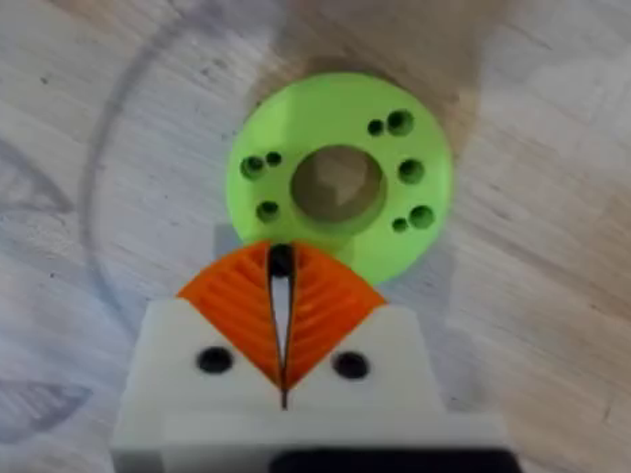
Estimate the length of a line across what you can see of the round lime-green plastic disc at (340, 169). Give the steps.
Physical span ≈ 8.6 cm
Endpoints: (236, 136), (447, 203)
Span in the image = √((447 − 236)² + (203 − 136)²) = 221 px
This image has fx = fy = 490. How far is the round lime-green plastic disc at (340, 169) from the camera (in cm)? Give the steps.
Distance from the camera = focal length × physical span ÷ span in the image = 490 × 8.6 ÷ 221 = 19.1 cm
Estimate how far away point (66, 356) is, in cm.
25.0
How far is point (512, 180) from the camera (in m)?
0.21
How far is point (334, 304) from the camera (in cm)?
16.5
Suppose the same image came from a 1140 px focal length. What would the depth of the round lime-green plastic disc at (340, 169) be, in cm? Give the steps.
Distance from the camera = focal length × physical span ÷ span in the image = 1140 × 8.6 ÷ 221 = 44.4 cm
